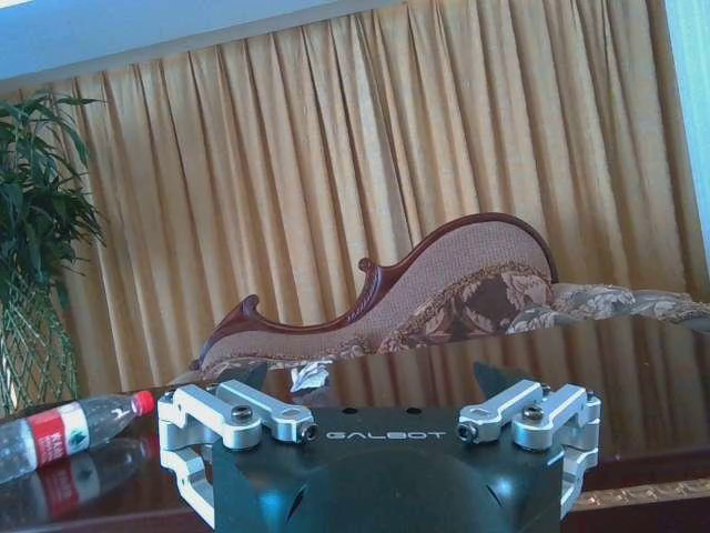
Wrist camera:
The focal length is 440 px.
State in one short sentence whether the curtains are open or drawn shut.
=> The curtains are drawn shut.
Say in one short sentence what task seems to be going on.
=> A robot gripper seems to be about to pick up or clear items from a table.
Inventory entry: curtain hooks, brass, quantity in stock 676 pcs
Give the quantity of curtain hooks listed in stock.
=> 676 pcs
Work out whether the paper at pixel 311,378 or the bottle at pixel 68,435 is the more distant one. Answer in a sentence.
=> It's the paper.
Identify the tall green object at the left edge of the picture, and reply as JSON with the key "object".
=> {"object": "plant"}
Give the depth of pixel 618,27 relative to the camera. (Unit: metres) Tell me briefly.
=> Roughly 2.37 m.
